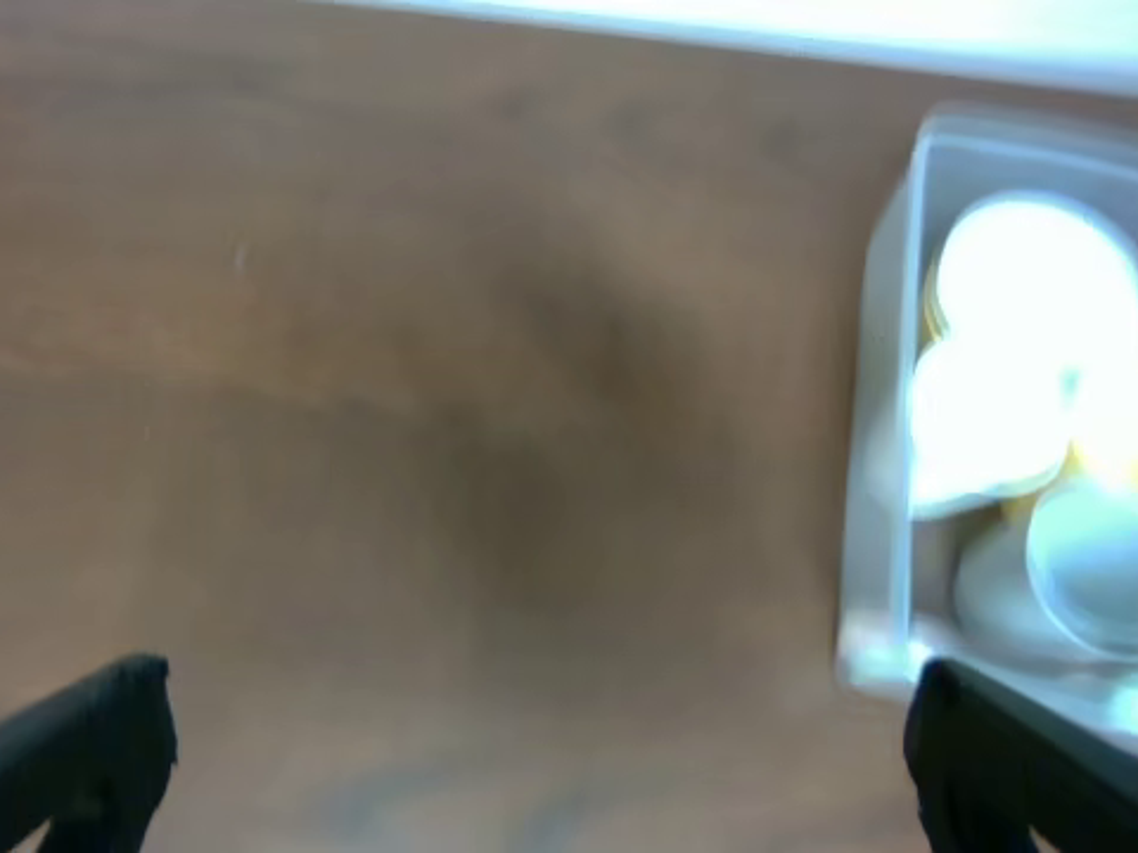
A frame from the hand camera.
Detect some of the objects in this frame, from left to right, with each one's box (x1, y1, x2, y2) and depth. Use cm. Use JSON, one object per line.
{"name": "white cup", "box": [908, 336, 1069, 519], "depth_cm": 37.2}
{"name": "yellow cup", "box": [920, 261, 946, 348], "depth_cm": 43.2}

